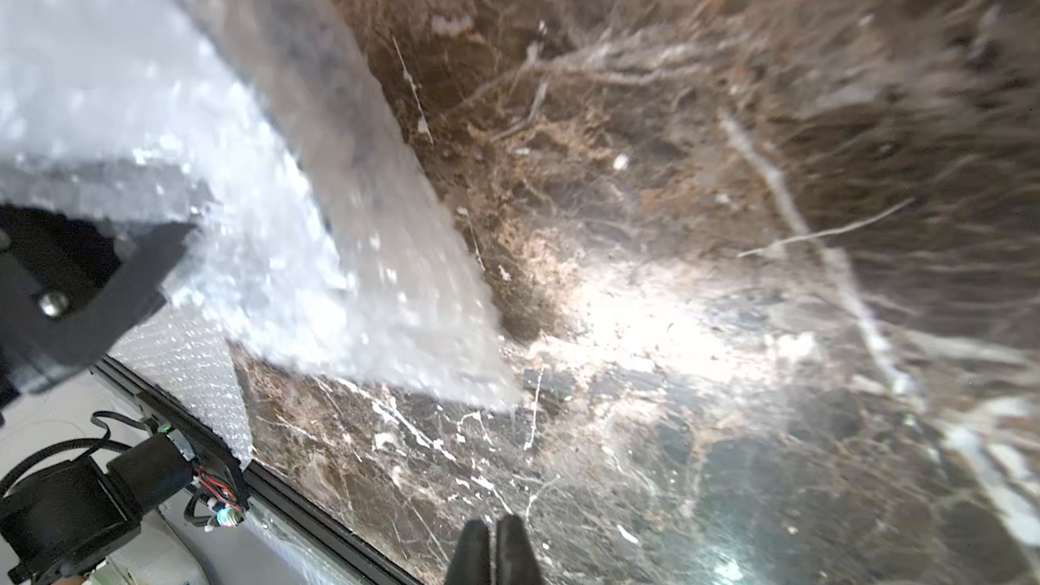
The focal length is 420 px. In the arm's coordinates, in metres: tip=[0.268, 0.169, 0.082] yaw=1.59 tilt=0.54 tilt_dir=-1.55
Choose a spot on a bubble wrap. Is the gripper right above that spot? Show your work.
Bubble wrap: pixel (174, 348)
Spot straight below the gripper: (602, 366)
Error right in the image ≈ -0.374 m
Error up in the image ≈ -0.116 m (measured in the arm's xy plane; from this camera angle, the point appears above the landing spot)
Image right, in the arm's axes = (cos(yaw), sin(yaw)) = (cos(1.59), sin(1.59)) = (-0.019, 1.000)
Image up, in the arm's axes = (-sin(yaw), cos(yaw)) = (-1.000, -0.019)
Move = error right × image right + error up × image up = -0.374 × (-0.019, 1.000) + (-0.116) × (-1.000, -0.019) = (0.123, -0.372) m
Target = tip + move = (0.268, 0.169) + (0.123, -0.372) = (0.391, -0.203) m
Distance to move = √(0.123² + (-0.372)²) = 0.392 m
Lined up (within 0.02 m)? 0.392 ≥ 0.02, so no
